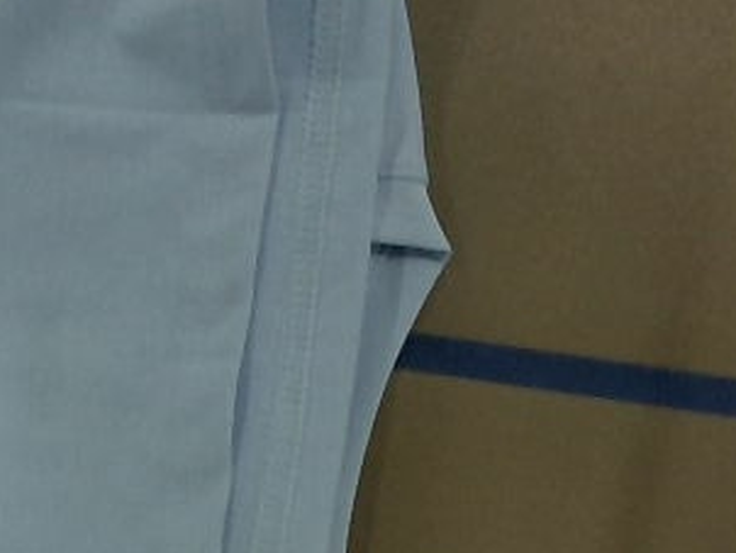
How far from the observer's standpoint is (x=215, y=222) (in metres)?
0.287

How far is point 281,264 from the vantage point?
0.285m

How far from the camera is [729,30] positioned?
0.292 m

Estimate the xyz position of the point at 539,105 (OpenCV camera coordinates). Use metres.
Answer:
(0.043, -0.043, 0.291)

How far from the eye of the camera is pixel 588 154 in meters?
0.290

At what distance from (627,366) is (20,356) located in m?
0.153

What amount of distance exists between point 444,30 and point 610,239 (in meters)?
0.068

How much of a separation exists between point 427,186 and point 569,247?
0.038 m

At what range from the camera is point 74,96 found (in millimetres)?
291

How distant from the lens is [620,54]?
29.2 centimetres

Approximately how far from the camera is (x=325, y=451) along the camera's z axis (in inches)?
10.90

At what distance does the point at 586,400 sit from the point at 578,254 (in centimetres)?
3.6

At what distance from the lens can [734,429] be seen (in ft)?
0.925

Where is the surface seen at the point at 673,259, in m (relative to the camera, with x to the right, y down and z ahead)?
(0.075, -0.004, 0.286)

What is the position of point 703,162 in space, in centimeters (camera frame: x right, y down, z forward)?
(8.2, -2.8, 28.9)

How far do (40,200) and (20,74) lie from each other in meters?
0.034

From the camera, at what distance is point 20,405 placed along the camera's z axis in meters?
0.282

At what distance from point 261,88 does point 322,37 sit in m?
0.020
